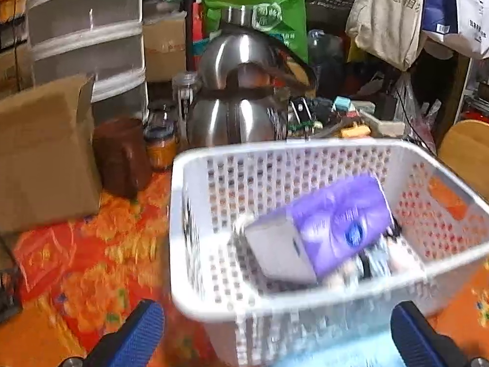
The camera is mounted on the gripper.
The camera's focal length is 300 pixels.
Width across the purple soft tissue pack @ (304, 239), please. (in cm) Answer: 7
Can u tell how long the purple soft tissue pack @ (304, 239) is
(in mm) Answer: 149
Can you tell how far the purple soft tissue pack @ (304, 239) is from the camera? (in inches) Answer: 10
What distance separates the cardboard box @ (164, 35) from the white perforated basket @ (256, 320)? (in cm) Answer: 91
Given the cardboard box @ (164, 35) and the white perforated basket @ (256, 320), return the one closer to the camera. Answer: white perforated basket
